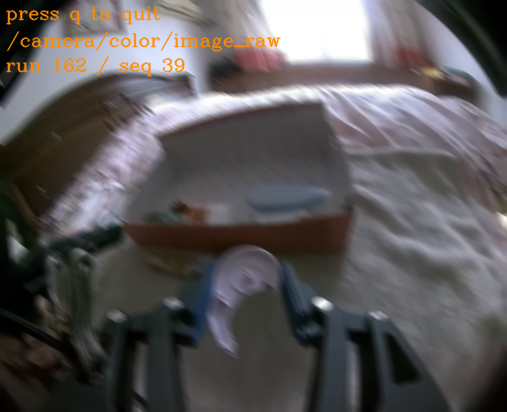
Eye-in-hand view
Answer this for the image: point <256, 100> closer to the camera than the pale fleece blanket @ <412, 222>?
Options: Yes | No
No
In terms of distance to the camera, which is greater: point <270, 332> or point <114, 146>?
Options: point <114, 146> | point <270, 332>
point <114, 146>
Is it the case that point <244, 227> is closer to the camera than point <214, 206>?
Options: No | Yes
Yes
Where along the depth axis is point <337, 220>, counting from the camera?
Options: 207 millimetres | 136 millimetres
136 millimetres
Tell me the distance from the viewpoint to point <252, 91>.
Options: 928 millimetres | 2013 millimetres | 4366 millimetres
2013 millimetres
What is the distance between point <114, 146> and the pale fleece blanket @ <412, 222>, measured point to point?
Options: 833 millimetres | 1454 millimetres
833 millimetres
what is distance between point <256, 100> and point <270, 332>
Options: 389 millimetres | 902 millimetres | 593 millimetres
593 millimetres
